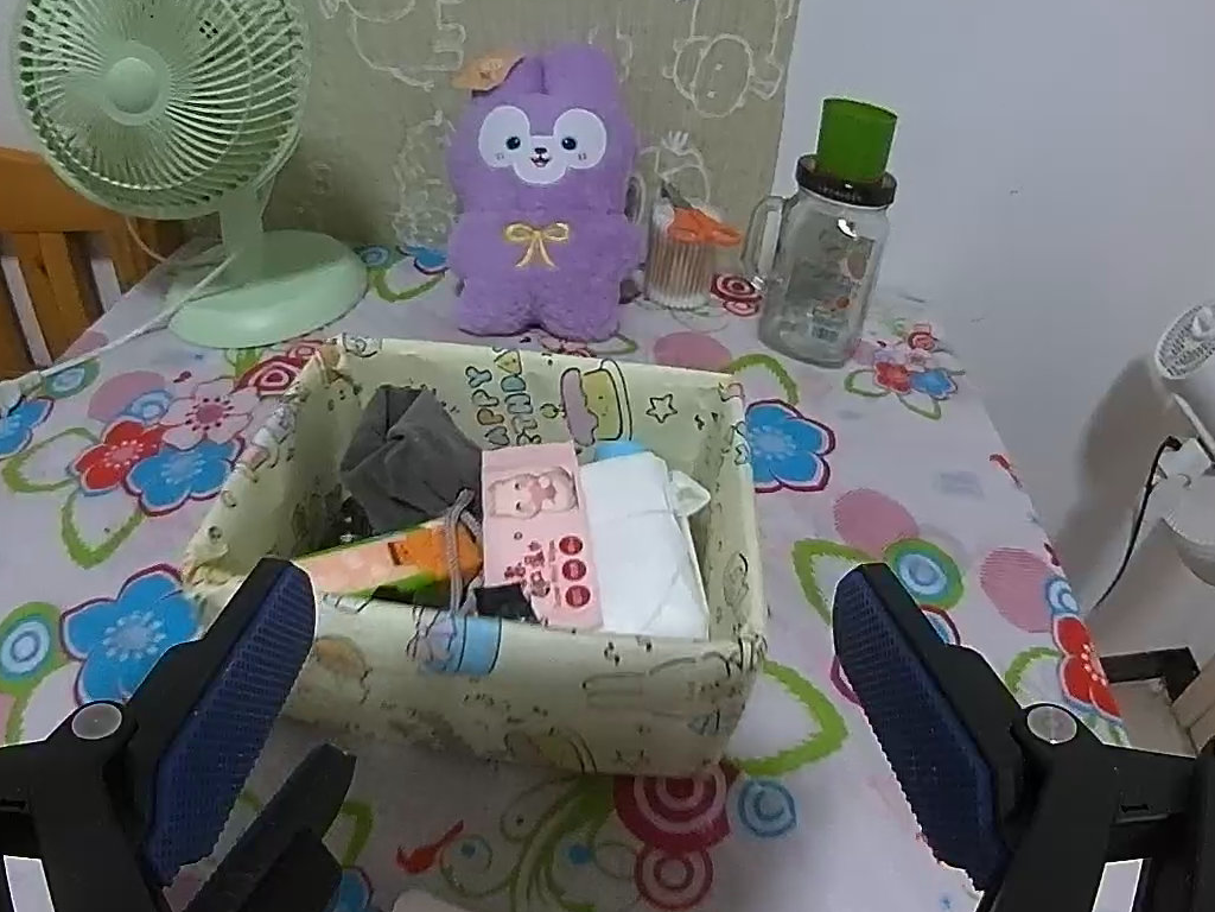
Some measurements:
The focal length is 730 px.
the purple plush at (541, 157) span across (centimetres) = 12.1
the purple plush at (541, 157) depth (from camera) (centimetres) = 49.9
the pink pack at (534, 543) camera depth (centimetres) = 26.3
